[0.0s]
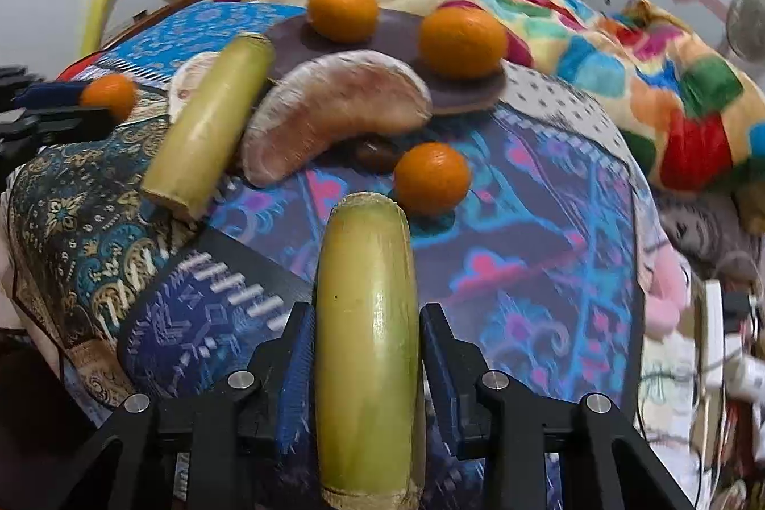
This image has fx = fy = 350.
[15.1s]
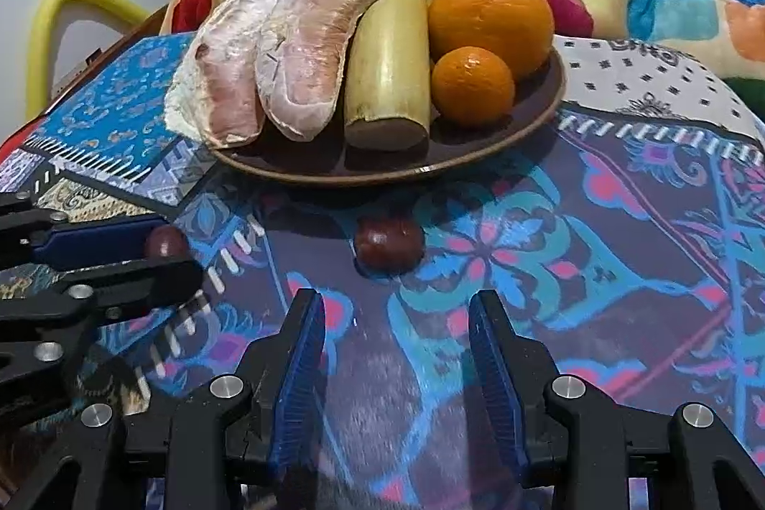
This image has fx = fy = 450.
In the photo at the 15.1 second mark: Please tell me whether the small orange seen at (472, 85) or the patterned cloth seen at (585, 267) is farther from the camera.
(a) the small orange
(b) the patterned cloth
(a) the small orange
